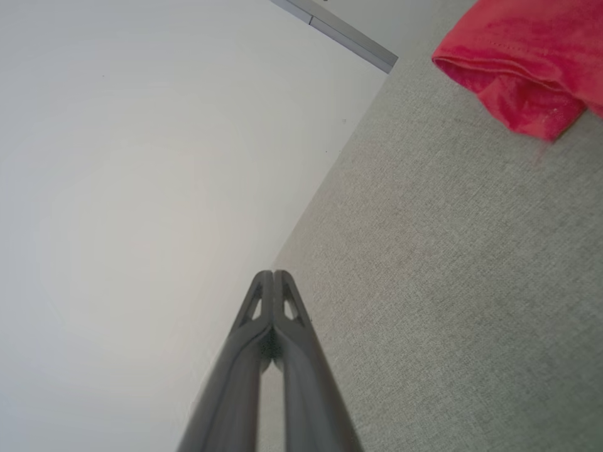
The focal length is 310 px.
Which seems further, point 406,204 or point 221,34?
point 221,34

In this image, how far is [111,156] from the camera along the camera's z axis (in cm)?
49.5

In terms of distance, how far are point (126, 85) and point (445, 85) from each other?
1.563 feet

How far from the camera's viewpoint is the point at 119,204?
51.0 cm

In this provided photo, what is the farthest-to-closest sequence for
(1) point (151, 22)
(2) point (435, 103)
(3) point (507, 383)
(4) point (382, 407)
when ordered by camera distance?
(1) point (151, 22) > (2) point (435, 103) > (4) point (382, 407) > (3) point (507, 383)

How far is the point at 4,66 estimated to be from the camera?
1.381 feet

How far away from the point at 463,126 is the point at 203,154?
0.429 metres

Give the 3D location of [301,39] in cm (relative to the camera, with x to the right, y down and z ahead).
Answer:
(-0.1, -31.4, 51.6)

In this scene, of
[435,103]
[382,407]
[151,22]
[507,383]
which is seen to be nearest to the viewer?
[507,383]

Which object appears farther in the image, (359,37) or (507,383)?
(359,37)

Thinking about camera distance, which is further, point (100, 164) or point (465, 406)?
point (100, 164)

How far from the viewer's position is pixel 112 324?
53.7 centimetres

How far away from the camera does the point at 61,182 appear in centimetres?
48.2

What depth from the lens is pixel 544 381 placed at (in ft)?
0.448

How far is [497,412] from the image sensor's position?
0.147 m

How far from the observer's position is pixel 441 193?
218 millimetres

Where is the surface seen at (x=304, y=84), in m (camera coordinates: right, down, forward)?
(0.004, -0.252, 0.548)

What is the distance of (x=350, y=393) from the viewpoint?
223 millimetres

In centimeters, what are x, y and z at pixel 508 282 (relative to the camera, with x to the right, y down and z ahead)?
(10.3, 2.8, 16.2)

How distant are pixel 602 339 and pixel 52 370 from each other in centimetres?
74.5

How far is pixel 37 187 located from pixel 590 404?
679 millimetres

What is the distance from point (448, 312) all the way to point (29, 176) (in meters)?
0.630
